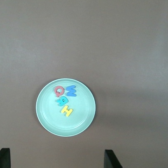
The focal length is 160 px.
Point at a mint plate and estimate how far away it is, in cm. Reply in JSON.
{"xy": [45, 117], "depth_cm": 55.7}
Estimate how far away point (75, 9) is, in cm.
51.6
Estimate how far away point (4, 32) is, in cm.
52.8
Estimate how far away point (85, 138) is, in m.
0.58
